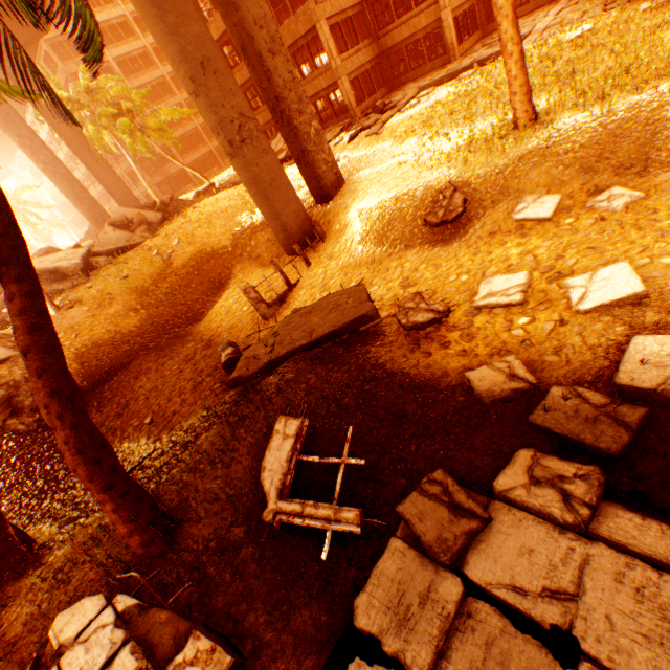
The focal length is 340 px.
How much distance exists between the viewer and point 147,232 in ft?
65.3

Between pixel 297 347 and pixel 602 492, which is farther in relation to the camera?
pixel 297 347

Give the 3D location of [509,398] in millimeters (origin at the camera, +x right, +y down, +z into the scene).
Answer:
(2500, 908, 4805)

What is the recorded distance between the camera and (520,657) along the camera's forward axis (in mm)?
2541

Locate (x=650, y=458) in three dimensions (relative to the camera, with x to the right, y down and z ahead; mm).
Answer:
(3200, 1247, 3396)

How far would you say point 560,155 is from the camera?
835 cm

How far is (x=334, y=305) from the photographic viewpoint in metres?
8.29

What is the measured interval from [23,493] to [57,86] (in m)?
38.9

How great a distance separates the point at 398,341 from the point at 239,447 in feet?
12.2

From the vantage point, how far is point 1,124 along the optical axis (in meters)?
24.2

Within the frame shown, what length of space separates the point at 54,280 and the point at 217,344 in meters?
11.0

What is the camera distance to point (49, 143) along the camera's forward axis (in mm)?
51469

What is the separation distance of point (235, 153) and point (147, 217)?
1352 cm

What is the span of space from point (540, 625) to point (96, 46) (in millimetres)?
8287

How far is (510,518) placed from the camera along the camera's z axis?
3.23 meters

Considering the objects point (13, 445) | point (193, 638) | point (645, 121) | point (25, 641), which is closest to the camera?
point (193, 638)

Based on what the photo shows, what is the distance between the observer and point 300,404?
5863 millimetres

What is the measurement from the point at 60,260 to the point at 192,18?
12.6m

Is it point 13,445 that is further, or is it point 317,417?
point 13,445

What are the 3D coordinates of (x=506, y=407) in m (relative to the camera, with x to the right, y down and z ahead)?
(2.35, 1.00, 4.59)

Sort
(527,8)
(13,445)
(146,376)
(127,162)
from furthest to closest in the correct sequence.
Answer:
(127,162)
(527,8)
(146,376)
(13,445)

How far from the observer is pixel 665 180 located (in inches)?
278
